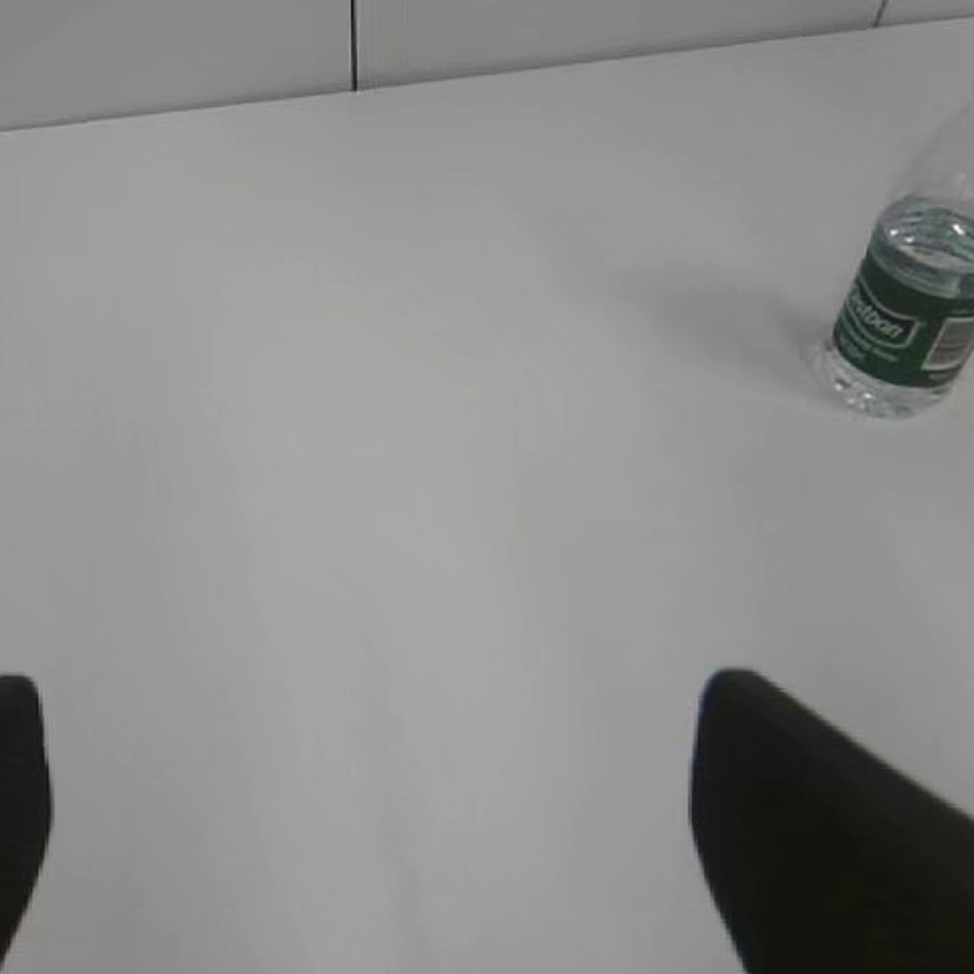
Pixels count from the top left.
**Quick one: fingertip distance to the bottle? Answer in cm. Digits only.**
38.7

